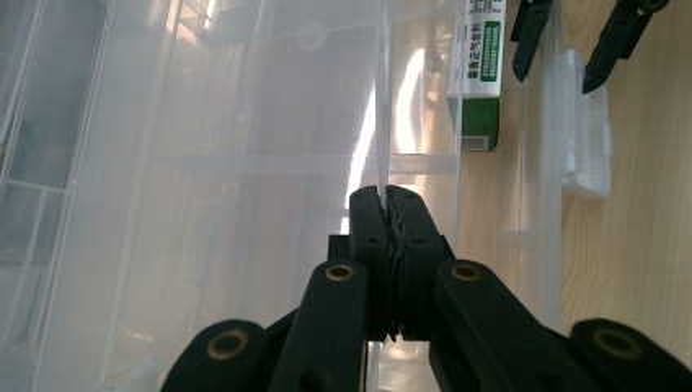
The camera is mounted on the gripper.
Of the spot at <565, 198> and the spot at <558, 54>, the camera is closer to the spot at <558, 54>.
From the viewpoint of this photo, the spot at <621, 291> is 0.22 m away.
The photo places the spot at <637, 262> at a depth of 0.23 m.
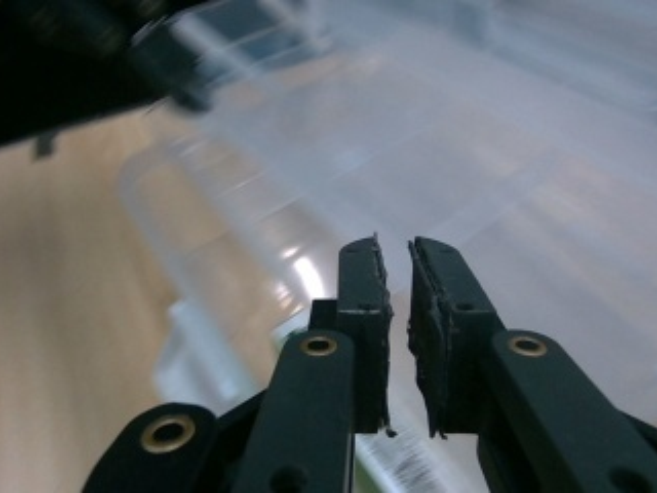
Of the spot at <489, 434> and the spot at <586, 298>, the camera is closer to the spot at <489, 434>.
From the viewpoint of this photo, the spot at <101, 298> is 0.36 m away.
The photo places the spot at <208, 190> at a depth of 0.44 m.
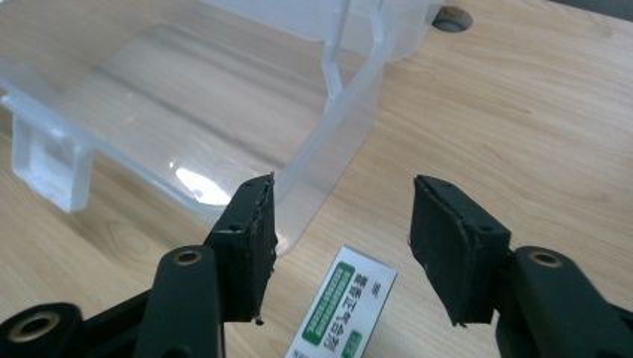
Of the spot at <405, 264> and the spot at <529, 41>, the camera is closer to the spot at <405, 264>.
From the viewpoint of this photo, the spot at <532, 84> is 0.32 m away.
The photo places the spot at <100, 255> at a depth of 0.25 m.
